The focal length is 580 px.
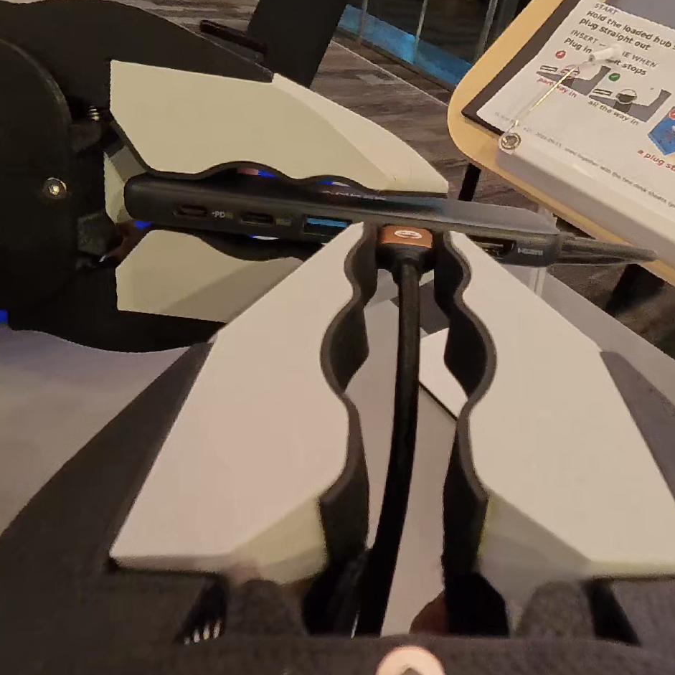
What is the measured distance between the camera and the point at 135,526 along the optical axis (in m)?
0.072

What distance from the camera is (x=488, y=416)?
3.17 inches

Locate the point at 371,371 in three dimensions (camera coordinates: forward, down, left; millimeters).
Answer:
(420, 23, -29)

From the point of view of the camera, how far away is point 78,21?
147 millimetres

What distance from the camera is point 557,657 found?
0.052m

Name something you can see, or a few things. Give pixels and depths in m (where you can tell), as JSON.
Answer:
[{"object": "black USB cable", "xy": [401, 392]}, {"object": "hub", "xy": [239, 201], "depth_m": 0.155}]

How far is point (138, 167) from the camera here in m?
0.173

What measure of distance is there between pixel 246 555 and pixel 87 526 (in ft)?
0.063

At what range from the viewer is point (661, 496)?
0.223 ft

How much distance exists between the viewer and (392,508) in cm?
11.8

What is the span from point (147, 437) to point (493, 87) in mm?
353

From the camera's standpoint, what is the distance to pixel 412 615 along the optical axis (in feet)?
0.967

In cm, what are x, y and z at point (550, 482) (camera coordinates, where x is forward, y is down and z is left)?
(7.1, 1.8, -2.7)
